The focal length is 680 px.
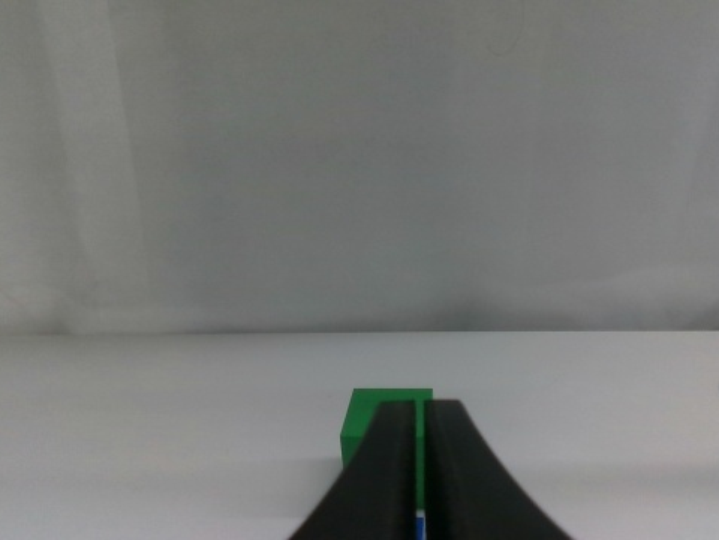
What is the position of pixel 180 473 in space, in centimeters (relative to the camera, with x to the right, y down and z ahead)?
(-11.5, 13.0, 44.0)

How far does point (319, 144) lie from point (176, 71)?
125mm

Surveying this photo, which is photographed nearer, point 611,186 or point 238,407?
point 238,407

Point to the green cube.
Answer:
(370, 407)

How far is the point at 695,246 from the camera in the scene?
58.1 centimetres

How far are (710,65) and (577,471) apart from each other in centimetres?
33.6

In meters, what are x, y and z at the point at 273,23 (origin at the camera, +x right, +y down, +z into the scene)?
(-0.066, -0.189, 0.524)

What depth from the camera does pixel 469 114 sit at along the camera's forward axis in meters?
0.543

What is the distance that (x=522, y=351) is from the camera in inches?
22.04

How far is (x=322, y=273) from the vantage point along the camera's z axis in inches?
23.79

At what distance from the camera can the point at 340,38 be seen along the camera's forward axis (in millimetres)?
525

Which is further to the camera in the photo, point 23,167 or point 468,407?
point 23,167

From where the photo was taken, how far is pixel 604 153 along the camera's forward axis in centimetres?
55.1

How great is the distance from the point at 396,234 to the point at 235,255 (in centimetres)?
14.3

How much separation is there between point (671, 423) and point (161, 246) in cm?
43.2

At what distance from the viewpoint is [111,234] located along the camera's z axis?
0.603 meters

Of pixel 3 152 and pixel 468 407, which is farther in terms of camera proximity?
pixel 3 152

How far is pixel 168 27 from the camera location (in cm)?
52.9
